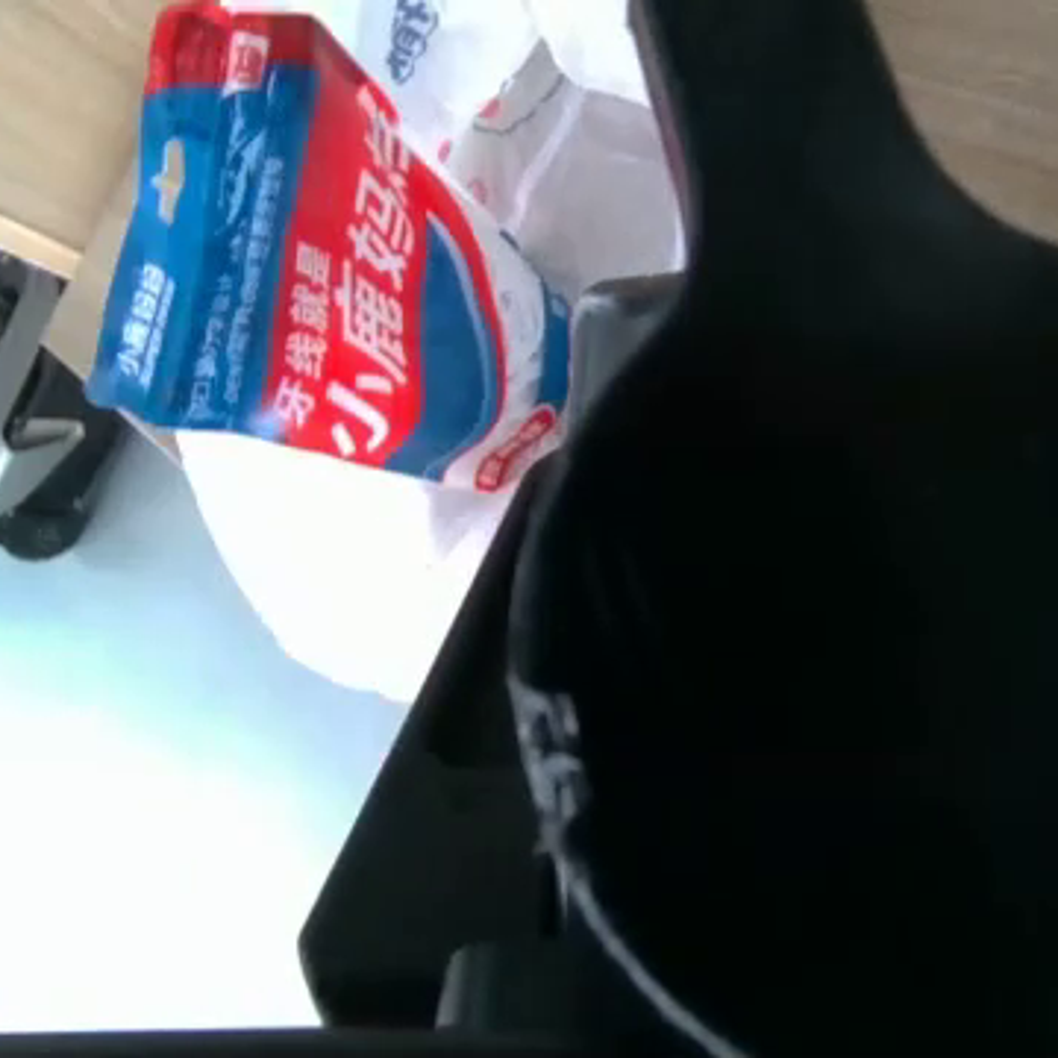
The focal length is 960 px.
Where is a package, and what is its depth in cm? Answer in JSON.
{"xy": [339, 324], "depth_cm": 31.3}
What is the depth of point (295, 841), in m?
1.391
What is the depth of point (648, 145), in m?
0.402
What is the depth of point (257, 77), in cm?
30.4
